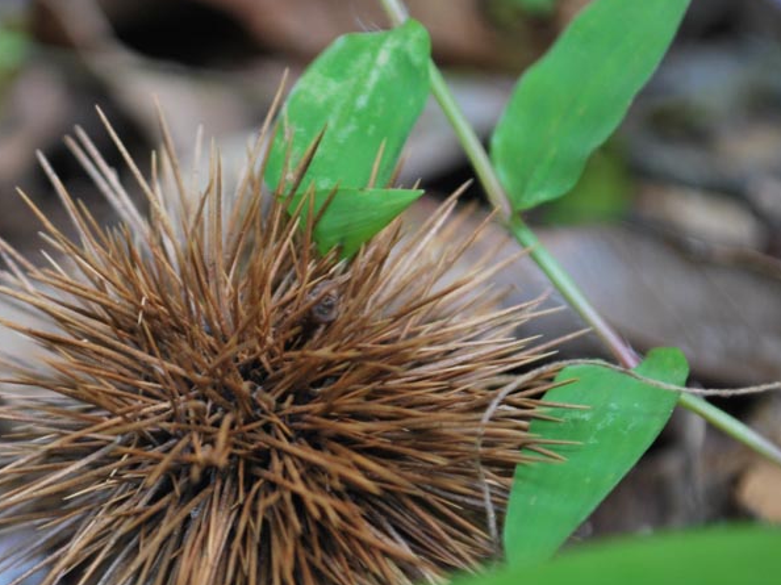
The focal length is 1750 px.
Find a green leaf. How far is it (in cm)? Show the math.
Location: (587, 450)
Endpoints: (508, 563), (665, 347)
Apparent span = sqrt((665 - 508)^2 + (563 - 347)^2) = 267 px
True span: about 3.0 cm
Depth = focal length * true span / apparent span = 1750 * 3.0 / 267 = 19.7 cm
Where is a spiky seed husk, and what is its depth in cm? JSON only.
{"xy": [245, 430], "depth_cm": 19.9}
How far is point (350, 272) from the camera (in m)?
0.207
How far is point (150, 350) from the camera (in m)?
0.204
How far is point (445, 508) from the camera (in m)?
0.199
